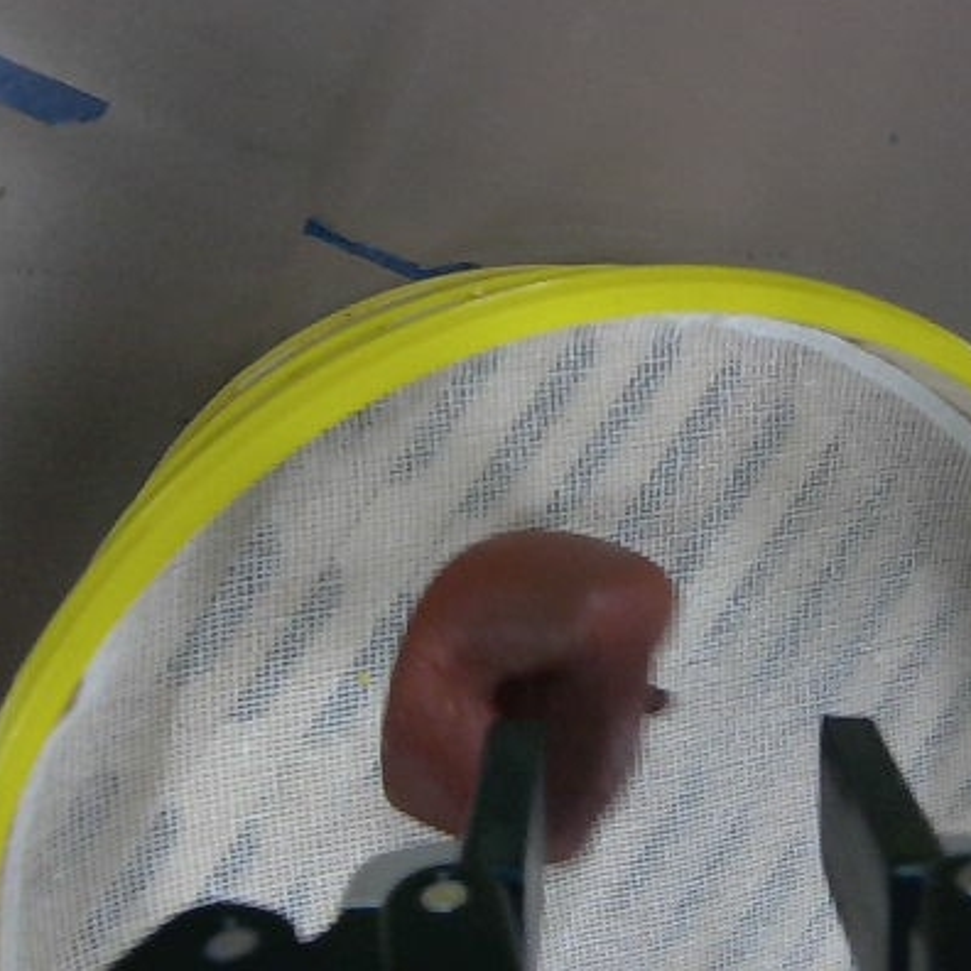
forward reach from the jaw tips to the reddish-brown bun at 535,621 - 1.4 centimetres
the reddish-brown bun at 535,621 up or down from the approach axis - up
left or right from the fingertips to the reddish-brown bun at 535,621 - left
